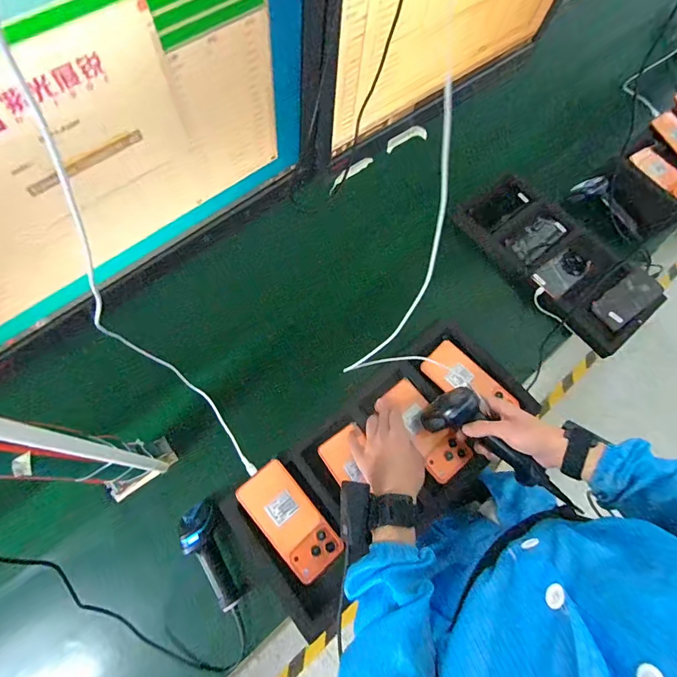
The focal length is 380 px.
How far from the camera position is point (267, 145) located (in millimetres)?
337

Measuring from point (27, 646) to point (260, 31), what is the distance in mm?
1357

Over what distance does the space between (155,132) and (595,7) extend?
1042 mm

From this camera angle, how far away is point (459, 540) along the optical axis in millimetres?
544

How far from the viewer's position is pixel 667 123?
0.951 meters

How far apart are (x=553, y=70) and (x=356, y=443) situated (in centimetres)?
103.3

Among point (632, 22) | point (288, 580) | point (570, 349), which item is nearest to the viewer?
point (288, 580)

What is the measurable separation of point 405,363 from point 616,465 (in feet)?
1.021

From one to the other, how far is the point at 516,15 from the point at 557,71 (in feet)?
2.212

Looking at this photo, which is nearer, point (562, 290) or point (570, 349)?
point (562, 290)

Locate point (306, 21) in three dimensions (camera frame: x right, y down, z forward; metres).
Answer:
(-0.022, -0.219, 0.260)

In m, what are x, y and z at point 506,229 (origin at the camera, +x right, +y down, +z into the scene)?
(0.398, -0.260, 0.895)

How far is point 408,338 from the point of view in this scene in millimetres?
659

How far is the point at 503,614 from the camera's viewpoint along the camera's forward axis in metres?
0.349

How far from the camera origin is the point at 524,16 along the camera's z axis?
0.437 m

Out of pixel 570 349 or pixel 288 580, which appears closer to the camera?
pixel 288 580

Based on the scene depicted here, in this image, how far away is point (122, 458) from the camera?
0.580 metres

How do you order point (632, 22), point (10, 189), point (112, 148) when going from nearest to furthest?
1. point (10, 189)
2. point (112, 148)
3. point (632, 22)

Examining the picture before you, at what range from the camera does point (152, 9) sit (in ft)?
0.639

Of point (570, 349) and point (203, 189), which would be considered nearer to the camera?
point (203, 189)

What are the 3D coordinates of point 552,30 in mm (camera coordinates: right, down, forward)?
(499, -718, 879)

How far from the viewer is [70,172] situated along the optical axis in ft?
0.762

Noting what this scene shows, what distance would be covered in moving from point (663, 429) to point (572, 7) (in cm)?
145.2
